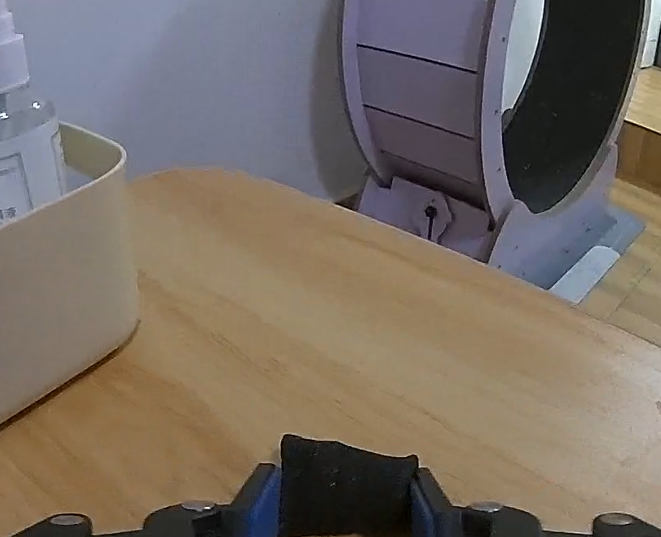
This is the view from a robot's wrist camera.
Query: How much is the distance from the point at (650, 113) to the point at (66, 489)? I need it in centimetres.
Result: 212.1
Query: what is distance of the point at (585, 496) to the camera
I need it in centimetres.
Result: 16.3
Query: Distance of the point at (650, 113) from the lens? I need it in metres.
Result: 1.824
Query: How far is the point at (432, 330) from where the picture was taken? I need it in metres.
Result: 0.232
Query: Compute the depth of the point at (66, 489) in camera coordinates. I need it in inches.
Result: 6.4
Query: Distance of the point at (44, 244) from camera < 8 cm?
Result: Nope
